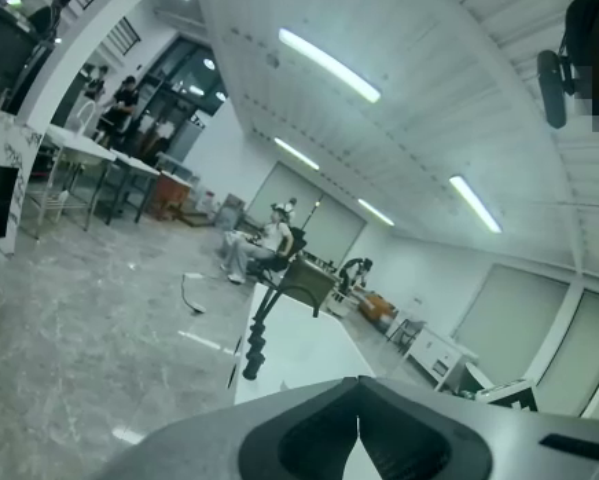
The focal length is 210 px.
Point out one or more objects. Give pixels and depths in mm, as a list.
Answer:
- tub [304,367]: 1422 mm

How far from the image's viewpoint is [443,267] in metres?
4.047

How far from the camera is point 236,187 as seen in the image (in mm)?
5842

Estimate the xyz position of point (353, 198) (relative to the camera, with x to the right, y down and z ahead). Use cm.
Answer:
(151.4, -121.6, 584.5)

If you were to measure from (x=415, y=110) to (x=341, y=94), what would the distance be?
1065 mm

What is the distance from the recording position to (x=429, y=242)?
4.871m

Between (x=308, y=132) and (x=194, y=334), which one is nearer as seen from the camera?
(x=194, y=334)

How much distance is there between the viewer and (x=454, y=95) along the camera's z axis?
4.833 feet

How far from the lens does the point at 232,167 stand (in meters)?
5.864

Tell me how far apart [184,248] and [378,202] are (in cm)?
445.5

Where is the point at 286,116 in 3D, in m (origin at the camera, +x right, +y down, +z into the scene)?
(-0.349, -2.547, 4.160)

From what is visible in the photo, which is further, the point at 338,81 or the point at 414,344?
the point at 414,344

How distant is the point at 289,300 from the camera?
1.541 meters

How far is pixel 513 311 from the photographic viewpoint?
215.1cm

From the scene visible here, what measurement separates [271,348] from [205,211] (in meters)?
5.173

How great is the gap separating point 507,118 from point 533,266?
2817mm

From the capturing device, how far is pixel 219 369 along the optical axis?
1.222 m

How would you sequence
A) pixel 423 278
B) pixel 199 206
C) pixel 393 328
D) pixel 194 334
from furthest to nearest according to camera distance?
pixel 199 206 > pixel 423 278 > pixel 393 328 > pixel 194 334
